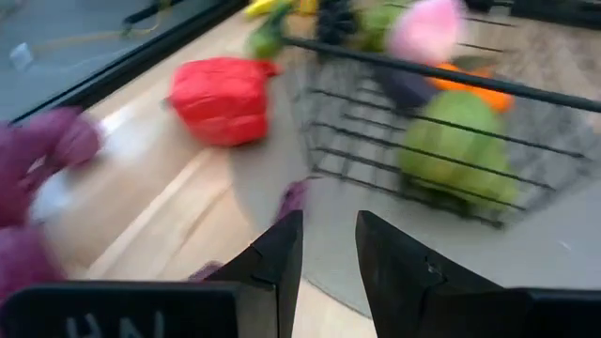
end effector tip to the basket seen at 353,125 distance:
264 mm
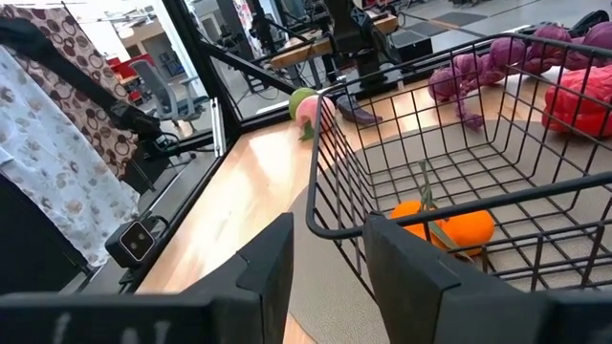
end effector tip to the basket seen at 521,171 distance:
315 mm
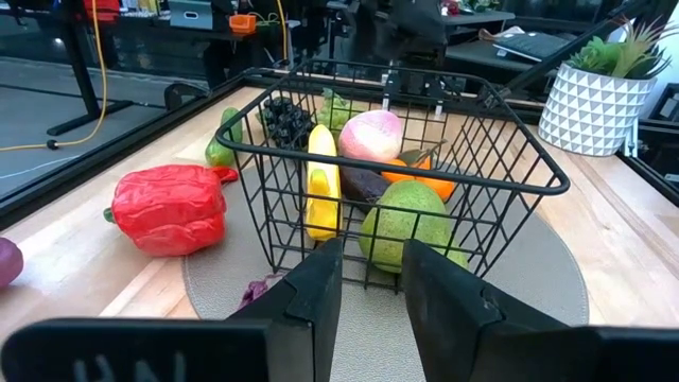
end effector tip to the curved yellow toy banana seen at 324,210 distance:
180 mm
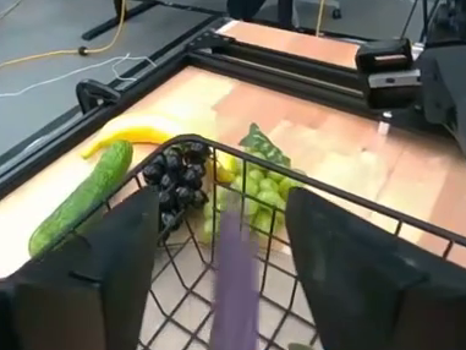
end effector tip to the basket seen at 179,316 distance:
271 mm
